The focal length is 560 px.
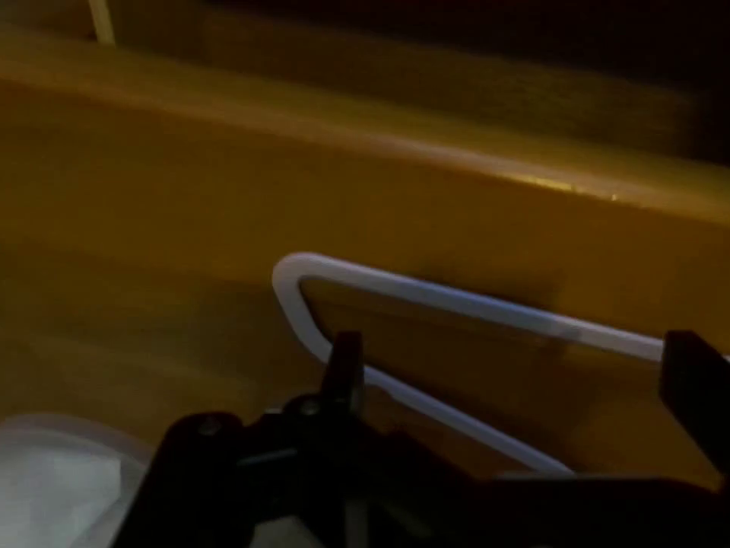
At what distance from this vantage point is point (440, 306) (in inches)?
9.47

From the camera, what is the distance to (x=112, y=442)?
0.359m

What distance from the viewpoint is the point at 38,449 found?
35.4 centimetres

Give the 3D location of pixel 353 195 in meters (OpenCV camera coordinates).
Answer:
(-0.004, -0.031, 0.221)

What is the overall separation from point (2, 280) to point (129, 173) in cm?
12.0

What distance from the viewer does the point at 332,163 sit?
0.702 feet

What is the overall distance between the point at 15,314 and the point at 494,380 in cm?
26.2

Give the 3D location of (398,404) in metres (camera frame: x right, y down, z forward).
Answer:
(0.018, 0.069, 0.294)

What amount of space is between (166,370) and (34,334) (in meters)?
0.078

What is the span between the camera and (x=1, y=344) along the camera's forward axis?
1.131 feet

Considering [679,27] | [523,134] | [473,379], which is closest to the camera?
[523,134]

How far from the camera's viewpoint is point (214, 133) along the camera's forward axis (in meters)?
0.218

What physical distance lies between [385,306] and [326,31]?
27.3cm

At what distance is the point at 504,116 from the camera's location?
1.429 feet

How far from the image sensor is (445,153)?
20.5cm

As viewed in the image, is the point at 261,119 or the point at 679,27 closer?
the point at 261,119

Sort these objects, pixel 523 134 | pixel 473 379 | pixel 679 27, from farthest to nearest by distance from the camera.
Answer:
pixel 679 27
pixel 473 379
pixel 523 134

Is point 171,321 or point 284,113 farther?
point 171,321

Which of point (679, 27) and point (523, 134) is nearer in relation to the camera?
point (523, 134)

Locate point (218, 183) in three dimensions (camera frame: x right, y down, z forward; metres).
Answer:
(-0.059, -0.037, 0.232)

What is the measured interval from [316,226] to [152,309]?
0.364ft

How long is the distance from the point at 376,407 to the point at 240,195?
0.138 meters

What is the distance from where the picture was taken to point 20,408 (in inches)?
15.26
